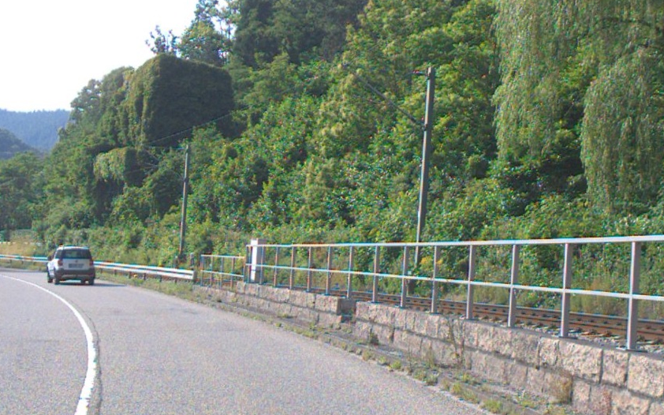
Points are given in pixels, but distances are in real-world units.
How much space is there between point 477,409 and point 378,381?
3.01 meters

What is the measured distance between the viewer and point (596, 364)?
489 inches

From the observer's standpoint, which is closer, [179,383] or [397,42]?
[179,383]

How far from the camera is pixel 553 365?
1346 centimetres

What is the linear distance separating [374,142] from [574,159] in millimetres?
20382

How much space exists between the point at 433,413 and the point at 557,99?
27.0 m

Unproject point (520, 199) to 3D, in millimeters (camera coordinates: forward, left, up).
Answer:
(42771, -6276, 251)

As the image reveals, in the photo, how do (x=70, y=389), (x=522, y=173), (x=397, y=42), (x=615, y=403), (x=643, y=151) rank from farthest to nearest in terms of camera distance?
1. (x=397, y=42)
2. (x=522, y=173)
3. (x=643, y=151)
4. (x=70, y=389)
5. (x=615, y=403)

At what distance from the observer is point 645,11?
3482cm

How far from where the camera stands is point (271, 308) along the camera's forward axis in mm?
32902

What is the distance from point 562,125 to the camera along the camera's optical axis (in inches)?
1688

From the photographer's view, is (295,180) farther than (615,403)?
Yes

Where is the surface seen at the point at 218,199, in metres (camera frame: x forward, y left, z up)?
(76.78, 6.85, 0.49)

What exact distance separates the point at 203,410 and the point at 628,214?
2467cm

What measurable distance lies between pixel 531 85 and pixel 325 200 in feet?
86.8

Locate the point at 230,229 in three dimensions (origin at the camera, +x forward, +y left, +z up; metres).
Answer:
(71.53, 5.70, -1.19)

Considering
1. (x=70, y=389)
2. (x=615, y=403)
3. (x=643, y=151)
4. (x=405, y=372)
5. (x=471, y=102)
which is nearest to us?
(x=615, y=403)

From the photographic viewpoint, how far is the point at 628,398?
11666mm

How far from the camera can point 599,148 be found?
35.9m

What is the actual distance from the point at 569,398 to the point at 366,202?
46098 mm

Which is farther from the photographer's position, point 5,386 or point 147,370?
point 147,370

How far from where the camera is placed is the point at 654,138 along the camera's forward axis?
34.9 m

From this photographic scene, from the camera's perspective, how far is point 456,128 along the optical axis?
54726mm
